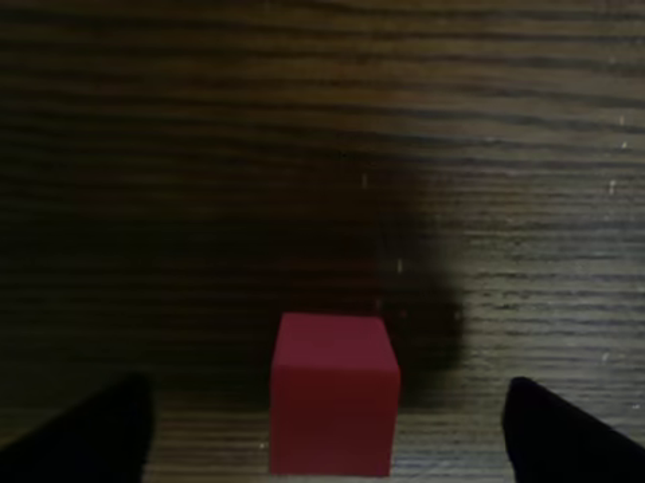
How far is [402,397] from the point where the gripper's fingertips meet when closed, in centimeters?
3.0

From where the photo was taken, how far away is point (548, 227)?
0.11 meters

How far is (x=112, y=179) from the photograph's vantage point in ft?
0.35

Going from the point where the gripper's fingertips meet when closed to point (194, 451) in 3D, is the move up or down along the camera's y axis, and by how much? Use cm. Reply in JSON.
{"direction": "down", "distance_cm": 2.3}

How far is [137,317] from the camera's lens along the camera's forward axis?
4.43 inches

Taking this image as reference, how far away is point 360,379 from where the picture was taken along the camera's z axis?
87 mm

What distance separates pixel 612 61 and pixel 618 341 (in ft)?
0.23

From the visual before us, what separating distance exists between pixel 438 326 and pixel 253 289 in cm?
4.9

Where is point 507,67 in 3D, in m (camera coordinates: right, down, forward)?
(0.043, -0.040, 0.100)

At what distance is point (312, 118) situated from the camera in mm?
102

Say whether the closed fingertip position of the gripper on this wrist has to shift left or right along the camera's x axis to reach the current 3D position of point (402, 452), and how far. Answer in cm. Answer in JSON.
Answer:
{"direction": "right", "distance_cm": 2.2}

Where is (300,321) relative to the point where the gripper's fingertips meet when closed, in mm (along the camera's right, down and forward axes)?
(-6, -16, 12)

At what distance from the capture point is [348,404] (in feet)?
0.29

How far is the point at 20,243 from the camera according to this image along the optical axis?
109 mm

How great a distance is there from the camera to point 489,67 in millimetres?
100

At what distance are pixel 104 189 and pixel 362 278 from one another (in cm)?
6.7

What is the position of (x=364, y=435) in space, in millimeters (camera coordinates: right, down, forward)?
(9, 40, 89)

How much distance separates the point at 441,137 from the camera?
0.338 feet

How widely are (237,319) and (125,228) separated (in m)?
0.04

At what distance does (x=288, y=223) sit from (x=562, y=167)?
0.07 meters

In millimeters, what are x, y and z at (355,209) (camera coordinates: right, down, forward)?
(8, -8, 107)

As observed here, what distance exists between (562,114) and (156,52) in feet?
0.31
